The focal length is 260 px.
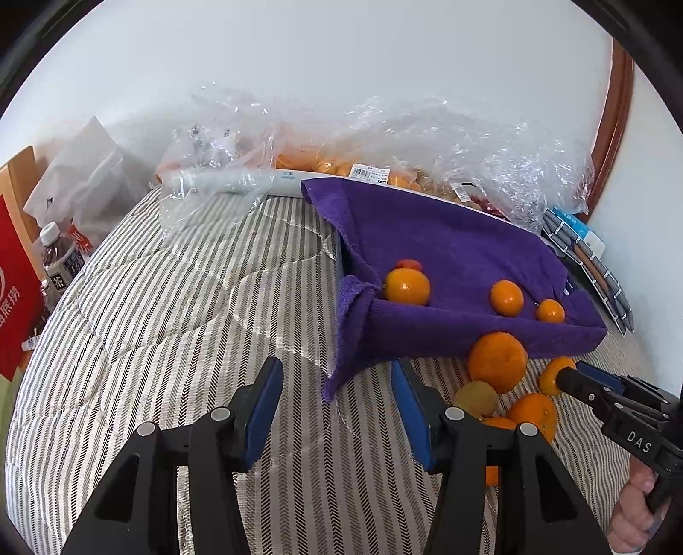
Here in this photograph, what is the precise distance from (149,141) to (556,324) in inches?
25.94

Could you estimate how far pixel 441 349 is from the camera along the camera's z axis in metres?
0.165

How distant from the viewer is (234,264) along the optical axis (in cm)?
20.6

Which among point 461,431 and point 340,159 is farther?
point 340,159

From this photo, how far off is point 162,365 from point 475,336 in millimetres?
200

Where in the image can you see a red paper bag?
(13, 290)

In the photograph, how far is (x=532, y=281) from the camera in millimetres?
264

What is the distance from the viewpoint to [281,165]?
0.321 m

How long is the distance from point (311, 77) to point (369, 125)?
12.8 centimetres

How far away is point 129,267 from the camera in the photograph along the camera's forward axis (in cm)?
18.0

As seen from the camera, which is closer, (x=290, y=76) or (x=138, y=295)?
(x=138, y=295)

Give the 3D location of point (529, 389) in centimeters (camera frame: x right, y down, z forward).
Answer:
(15.5, 7.6, 16.0)

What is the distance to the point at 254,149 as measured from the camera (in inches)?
9.11

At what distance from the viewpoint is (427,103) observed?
0.344 metres

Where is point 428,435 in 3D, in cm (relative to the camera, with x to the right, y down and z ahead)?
(2.8, 4.3, 7.0)

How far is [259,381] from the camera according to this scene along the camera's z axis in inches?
3.77

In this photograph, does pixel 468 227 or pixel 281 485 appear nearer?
pixel 281 485

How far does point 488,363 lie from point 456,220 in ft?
0.760

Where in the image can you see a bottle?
(60, 256)
